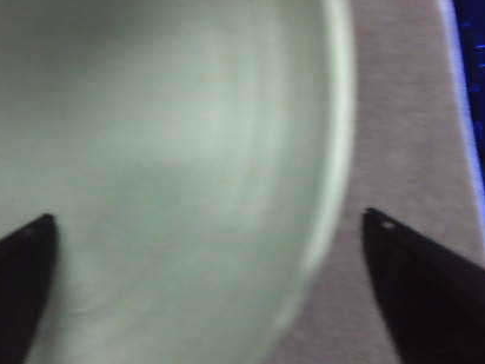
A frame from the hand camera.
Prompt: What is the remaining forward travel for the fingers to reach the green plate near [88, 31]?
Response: Approx. 25 mm.

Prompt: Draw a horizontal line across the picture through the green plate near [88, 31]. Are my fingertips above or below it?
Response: Below.

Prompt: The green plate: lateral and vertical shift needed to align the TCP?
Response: Left: 32 mm, then up: 45 mm.

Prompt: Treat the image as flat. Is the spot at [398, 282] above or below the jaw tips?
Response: Below.

